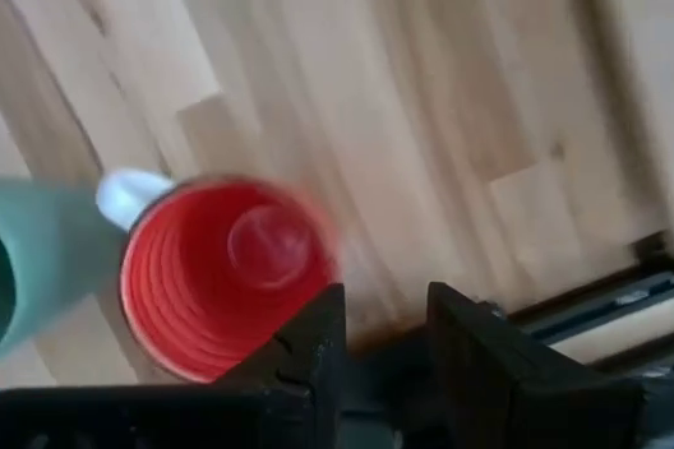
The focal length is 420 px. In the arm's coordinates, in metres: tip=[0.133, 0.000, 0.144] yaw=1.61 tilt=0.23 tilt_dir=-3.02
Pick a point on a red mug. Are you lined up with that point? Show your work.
Red mug: pixel (222, 276)
Spot straight below the gripper: (373, 229)
Error right in the picture ≈ -0.088 m
Error up in the picture ≈ -0.025 m
Picture right, in the arm's axes = (cos(yaw), sin(yaw)) = (cos(1.61), sin(1.61)) = (-0.039, 0.999)
Picture up, in the arm's axes = (-sin(yaw), cos(yaw)) = (-0.999, -0.039)
Move = error right × picture right + error up × picture up = -0.088 × (-0.039, 0.999) + (-0.025) × (-0.999, -0.039) = (0.028, -0.087) m
New position = tip + move = (0.133, 0.000) + (0.028, -0.087) = (0.161, -0.087) m
Length of the move = √(0.028² + (-0.087)²) = 0.091 m
Lined up (within 0.02 m)? 0.091 ≥ 0.02, so no
